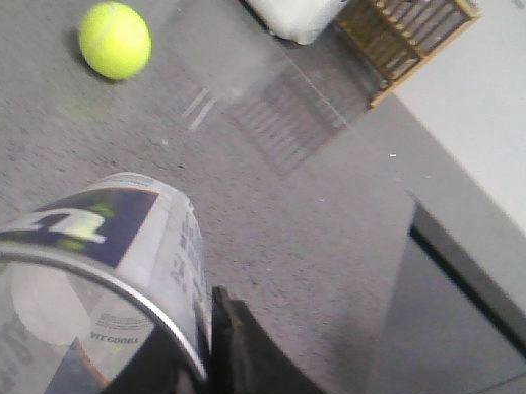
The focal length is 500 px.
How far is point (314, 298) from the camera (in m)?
0.499
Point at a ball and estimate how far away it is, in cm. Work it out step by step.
Location: (114, 35)
Edge pixels: (79, 41), (150, 41)
Apparent span = 150 - 79 = 71 px
Actual span ≈ 6.7 cm
Depth = focal length × actual span / apparent span = 500 × 6.7 / 71 = 47.2 cm
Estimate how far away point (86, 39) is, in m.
0.467
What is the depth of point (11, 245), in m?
0.093
